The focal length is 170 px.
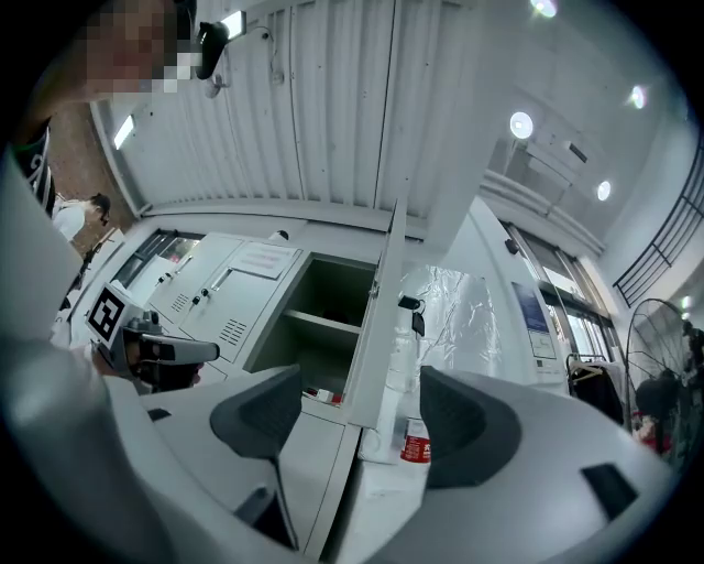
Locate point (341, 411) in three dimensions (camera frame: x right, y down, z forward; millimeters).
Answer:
(-30, 256, 289)

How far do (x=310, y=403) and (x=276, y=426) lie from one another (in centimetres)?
30.1

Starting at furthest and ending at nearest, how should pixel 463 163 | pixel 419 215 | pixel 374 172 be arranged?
pixel 419 215 → pixel 374 172 → pixel 463 163

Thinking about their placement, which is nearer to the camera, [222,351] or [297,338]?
[222,351]

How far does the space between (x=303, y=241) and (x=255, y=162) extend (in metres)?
1.08

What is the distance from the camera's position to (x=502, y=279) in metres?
1.18

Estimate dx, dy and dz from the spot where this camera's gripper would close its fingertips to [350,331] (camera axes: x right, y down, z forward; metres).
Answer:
(-0.010, 0.077, 0.352)

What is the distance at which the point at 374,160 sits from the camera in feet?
3.86

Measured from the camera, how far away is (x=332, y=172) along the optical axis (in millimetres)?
1332

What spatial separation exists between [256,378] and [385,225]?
1.48m

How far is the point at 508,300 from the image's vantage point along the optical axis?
1.04 metres

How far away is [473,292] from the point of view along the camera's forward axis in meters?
0.58

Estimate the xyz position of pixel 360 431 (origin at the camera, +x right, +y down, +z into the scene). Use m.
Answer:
(0.008, 0.289, 0.266)

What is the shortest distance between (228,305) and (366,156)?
4.648ft

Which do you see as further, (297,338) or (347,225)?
(347,225)

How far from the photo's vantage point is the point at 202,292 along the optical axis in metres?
0.41

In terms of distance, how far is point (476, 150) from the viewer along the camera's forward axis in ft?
2.37

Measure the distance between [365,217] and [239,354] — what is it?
1.37 metres

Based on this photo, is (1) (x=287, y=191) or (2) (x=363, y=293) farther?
(1) (x=287, y=191)

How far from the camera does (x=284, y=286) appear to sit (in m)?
0.48

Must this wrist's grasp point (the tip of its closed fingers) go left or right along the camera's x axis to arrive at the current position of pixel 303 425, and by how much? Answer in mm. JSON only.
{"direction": "left", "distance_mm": 99}

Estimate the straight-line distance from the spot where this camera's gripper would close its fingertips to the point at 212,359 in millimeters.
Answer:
205

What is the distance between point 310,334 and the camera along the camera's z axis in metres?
0.55

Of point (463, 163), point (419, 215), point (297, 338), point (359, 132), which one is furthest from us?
point (419, 215)

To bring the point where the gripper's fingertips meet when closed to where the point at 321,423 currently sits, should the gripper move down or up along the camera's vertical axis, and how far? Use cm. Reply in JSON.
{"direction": "down", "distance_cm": 22.1}

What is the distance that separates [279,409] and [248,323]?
42.2 cm

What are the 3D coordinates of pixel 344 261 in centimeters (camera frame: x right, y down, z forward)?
(-4.0, -8.1, 57.2)
